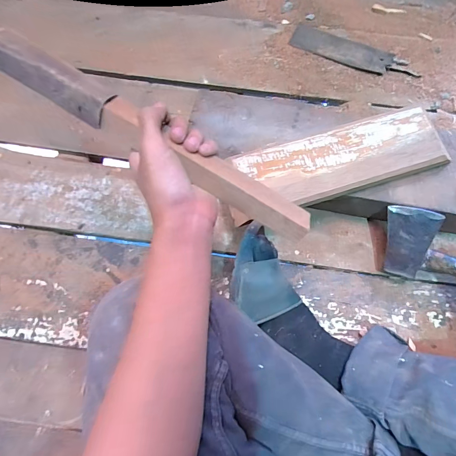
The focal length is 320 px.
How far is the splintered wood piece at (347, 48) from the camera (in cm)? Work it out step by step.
Edges: (292, 33), (419, 76)
Physical span ≈ 28.0 cm
Span in the image = √((419 - 292)² + (76 - 33)²) = 134 px
Distance = focal length · physical span / span in the image = 320 · 28.0 / 134 = 66.9 cm
